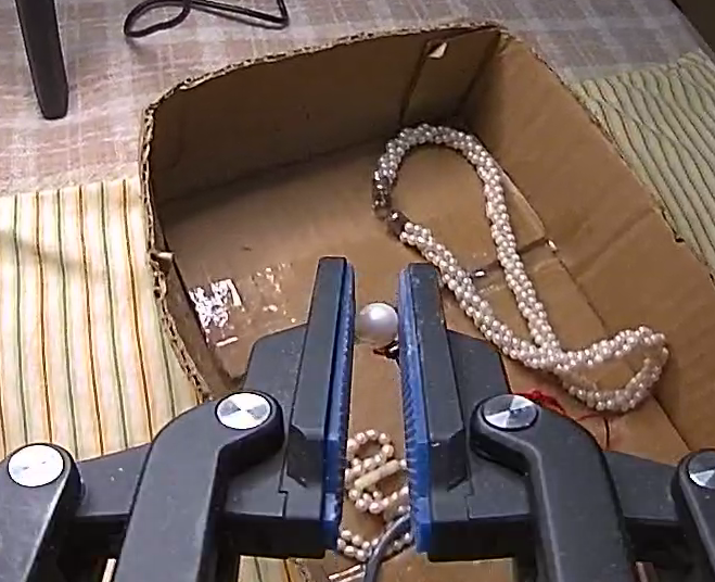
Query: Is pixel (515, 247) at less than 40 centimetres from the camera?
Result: yes
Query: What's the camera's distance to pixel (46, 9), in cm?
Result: Depth: 25.6 centimetres.
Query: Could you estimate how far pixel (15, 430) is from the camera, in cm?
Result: Roughly 21.9 centimetres from the viewpoint.
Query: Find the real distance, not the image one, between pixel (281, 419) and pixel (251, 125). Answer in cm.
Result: Roughly 18.5 centimetres.
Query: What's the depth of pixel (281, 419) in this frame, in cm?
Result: Around 8.7 centimetres.
